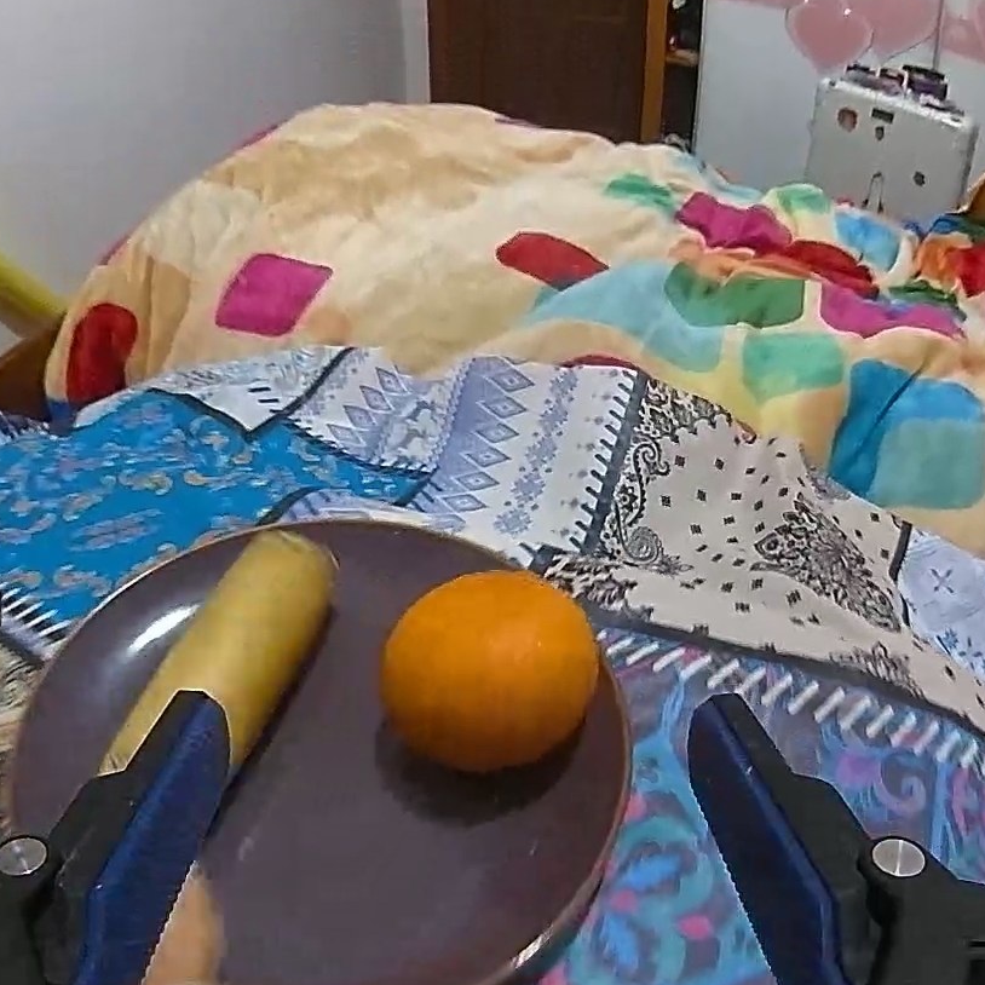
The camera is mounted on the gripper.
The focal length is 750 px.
For my lab report, what is the width of the big orange at (491, 660)? (in metres) Round it.
Answer:
0.06
Camera-to-plate range? (in metres) Round it.
Answer:
0.19
Between the plate at (385, 883) and the big orange at (491, 660), what's the distance? (in metres) Round it.
Answer:
0.07
Looking at this photo, what's the depth of the big orange at (491, 660)? (in metres) Round it.
Answer:
0.20
